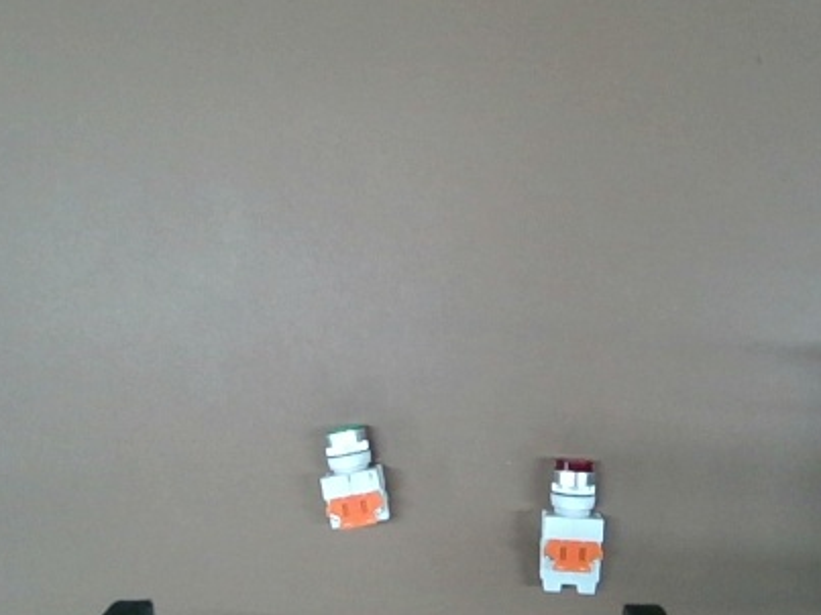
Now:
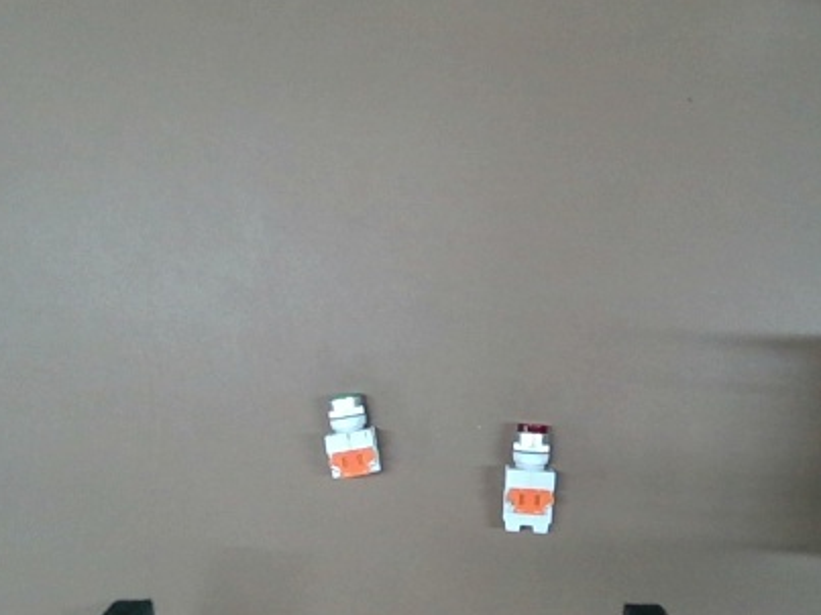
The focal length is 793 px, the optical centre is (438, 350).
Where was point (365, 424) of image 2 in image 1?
[370, 463]
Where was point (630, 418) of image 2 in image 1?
[694, 450]
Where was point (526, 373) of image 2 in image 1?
[565, 397]
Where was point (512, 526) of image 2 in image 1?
[551, 585]
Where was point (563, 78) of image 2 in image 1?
[603, 38]
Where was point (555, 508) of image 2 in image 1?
[603, 562]
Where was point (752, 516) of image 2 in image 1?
out of view
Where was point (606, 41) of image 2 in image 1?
out of view
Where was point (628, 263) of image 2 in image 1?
[687, 261]
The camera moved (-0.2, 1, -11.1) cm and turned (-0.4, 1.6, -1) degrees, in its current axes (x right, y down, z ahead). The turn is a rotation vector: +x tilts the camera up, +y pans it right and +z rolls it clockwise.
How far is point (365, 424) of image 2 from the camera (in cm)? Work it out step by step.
Match in image 1: (370, 463)
Lens distortion: small
With the camera's turn undone = (370, 463) rotated by (0.4, -1.6, 1) degrees = (346, 456)
Shift in y = 456 - 424 = 32 px
Pixels from centre = 456 - 350 = 106 px
Depth = (focal length · move down - pixels from centre · move ahead) / shift = (793 · 1 - 106 · (-11.1)) / 32 = (793 - (-1176.6)) / 32 = 1969.6 / 32 = 61.5 cm
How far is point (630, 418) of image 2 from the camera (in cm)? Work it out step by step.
Match in image 1: (694, 450)
Lens distortion: small
With the camera's turn undone = (694, 450) rotated by (0.4, -1.6, 1) degrees = (668, 448)
Shift in x = 668 - 630 = 38 px
Pixels from centre = 668 - 438 = 230 px
Depth = (focal length · move right - pixels from centre · move ahead) / shift = (793 · (-0.2) - 230 · (-11.1)) / 38 = (-158.6 - (-2553)) / 38 = 2394.4 / 38 = 63.0 cm
